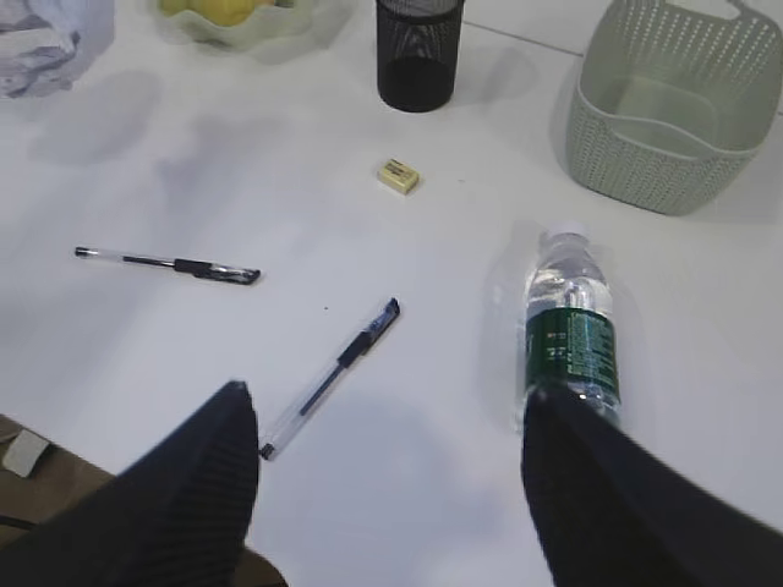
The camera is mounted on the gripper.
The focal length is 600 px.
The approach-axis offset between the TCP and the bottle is 24.0 cm.
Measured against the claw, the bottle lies right.
